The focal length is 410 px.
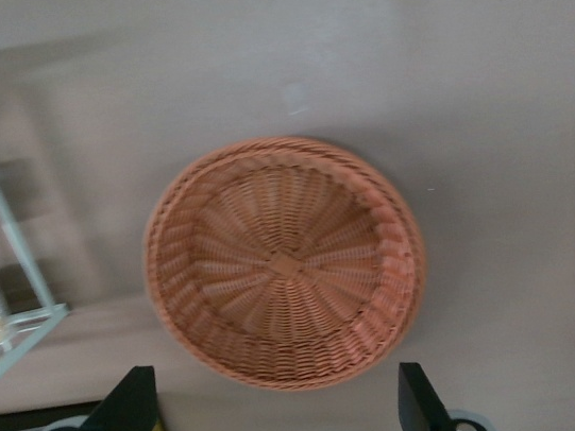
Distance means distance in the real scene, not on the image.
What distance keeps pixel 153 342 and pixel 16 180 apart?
0.833 ft

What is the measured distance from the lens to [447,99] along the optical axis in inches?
16.45

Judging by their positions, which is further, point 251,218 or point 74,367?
point 74,367

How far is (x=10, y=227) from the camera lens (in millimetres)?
499

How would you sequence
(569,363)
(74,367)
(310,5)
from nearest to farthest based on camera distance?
(310,5), (569,363), (74,367)

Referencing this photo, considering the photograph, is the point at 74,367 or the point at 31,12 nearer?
the point at 31,12

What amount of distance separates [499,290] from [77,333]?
53.5 centimetres

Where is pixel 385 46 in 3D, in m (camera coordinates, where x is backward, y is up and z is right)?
(-0.409, 0.170, 0.098)

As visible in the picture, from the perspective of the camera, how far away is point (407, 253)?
41.6 cm

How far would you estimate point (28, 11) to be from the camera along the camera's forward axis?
43.0cm

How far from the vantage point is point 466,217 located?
45.3 centimetres

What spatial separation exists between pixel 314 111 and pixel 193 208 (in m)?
0.166

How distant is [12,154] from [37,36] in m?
0.134

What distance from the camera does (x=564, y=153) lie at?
0.423 meters

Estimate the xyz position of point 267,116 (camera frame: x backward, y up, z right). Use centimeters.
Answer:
(-44.0, 10.5, -2.1)

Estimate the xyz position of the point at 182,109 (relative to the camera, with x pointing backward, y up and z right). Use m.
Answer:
(-0.446, 0.113, -0.112)

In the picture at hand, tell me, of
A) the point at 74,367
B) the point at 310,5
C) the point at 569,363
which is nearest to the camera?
the point at 310,5

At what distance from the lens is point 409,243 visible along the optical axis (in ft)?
1.341

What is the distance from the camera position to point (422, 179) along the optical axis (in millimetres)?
445

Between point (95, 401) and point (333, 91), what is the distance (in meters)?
0.524

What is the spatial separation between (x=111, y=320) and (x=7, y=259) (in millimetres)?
143

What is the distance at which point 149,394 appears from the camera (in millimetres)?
143

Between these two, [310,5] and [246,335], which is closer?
[310,5]
